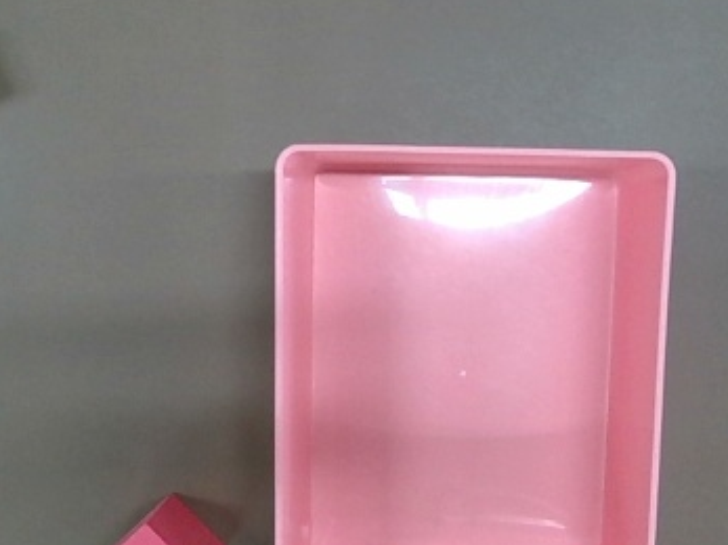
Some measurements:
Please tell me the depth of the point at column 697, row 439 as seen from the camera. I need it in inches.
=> 23.1 in
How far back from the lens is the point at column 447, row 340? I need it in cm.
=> 59.1 cm
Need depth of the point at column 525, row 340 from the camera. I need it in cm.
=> 58.6 cm
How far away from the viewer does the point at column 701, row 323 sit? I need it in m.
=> 0.578 m
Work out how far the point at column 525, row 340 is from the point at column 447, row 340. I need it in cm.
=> 5.6 cm
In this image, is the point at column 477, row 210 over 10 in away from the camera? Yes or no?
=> Yes
